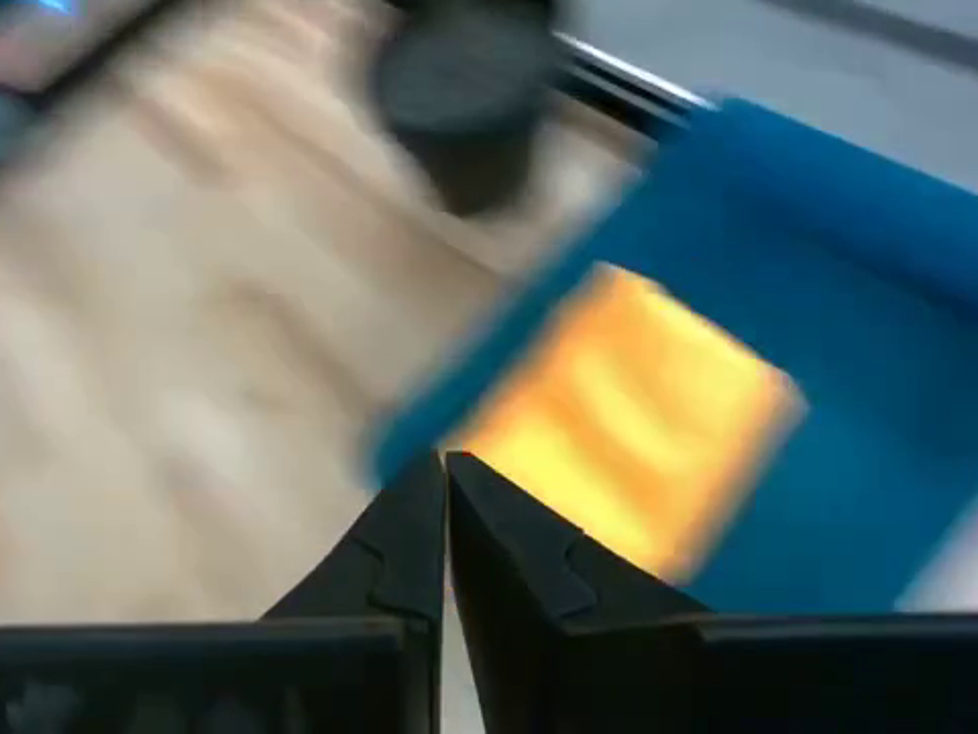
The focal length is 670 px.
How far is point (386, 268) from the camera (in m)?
0.416
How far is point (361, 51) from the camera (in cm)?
36.8
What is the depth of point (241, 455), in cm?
38.5
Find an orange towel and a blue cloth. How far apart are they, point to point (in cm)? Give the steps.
Orange towel: at (630, 425), depth ≈ 29.2 cm
Blue cloth: at (866, 272), depth ≈ 32.7 cm
Offset across the image ≈ 15.0 cm
Depth offset = 32.7 − 29.2 = 3.5 cm
Straight-line distance = √(offset across the image² + depth offset²) = √(15.0² + 3.5²) = 15.4 cm
